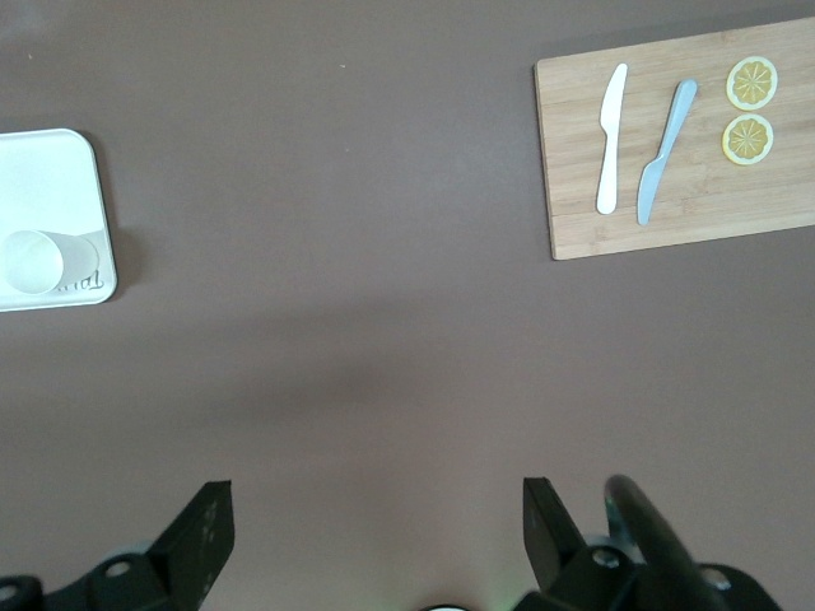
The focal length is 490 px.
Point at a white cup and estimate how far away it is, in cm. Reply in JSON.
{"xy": [43, 261], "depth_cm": 57.5}
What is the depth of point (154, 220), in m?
0.630
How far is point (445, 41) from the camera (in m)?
0.589
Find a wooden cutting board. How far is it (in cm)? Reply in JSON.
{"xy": [711, 197], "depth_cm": 60.1}
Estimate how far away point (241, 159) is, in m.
0.616
